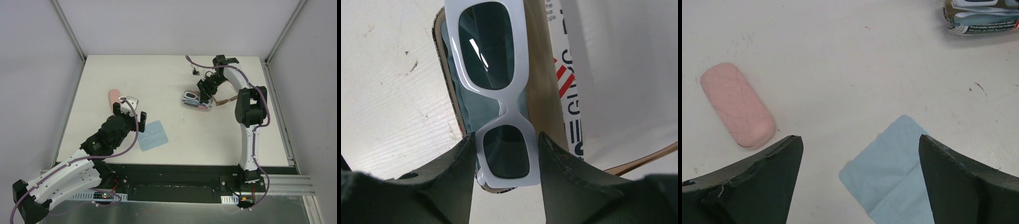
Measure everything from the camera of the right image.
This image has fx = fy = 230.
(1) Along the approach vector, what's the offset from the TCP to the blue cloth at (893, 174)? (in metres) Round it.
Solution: 0.06 m
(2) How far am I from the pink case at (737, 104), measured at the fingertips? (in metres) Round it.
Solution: 0.26 m
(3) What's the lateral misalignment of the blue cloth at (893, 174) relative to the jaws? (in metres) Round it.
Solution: 0.05 m to the right
